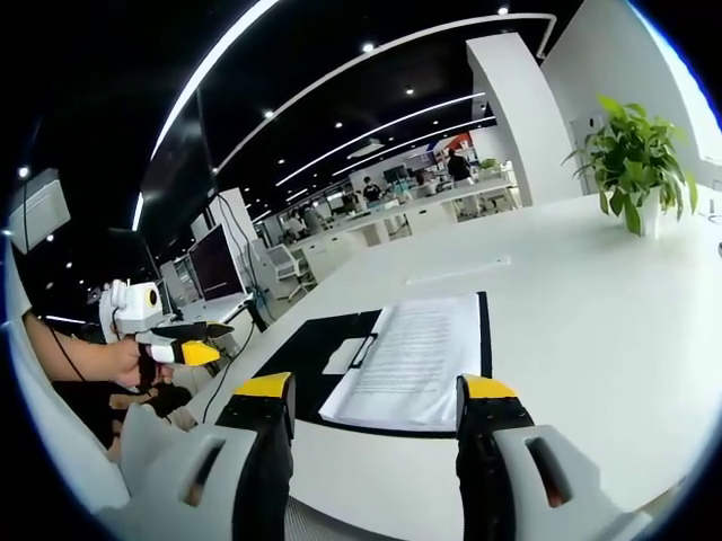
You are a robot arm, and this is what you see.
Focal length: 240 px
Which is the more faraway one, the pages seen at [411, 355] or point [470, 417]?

The pages seen at [411, 355]

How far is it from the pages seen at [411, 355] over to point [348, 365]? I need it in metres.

0.123 metres

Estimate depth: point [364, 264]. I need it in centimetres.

103.8 centimetres

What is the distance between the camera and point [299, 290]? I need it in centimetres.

362.5 centimetres

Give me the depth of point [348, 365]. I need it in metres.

0.405 metres

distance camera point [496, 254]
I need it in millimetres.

596 millimetres

